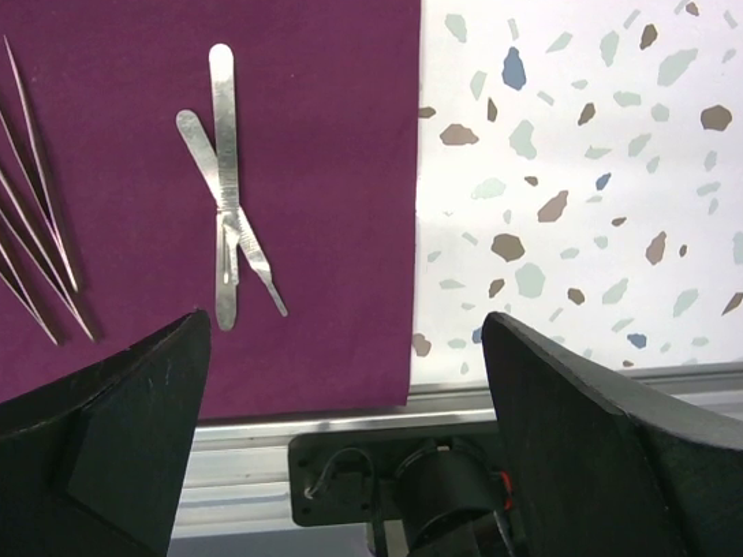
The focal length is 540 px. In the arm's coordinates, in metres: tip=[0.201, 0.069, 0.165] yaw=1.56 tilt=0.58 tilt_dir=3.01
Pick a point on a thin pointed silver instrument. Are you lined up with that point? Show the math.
Thin pointed silver instrument: at (7, 273)
Where the gripper would land: (328, 210)
Gap right in the image: about -0.176 m
Gap up in the image: about -0.031 m
Image right, in the arm's axes = (cos(yaw), sin(yaw)) = (cos(1.56), sin(1.56)) = (0.011, 1.000)
Image up, in the arm's axes = (-sin(yaw), cos(yaw)) = (-1.000, 0.011)
Move = gap right * image right + gap up * image up = -0.176 * (0.011, 1.000) + (-0.031) * (-1.000, 0.011) = (0.029, -0.176) m
Goal = tip + move = (0.201, 0.069) + (0.029, -0.176) = (0.230, -0.107) m
Distance to move = sqrt(0.029^2 + (-0.176)^2) = 0.178 m
Lined up (within 0.02 m)? 0.178 >= 0.02, so no
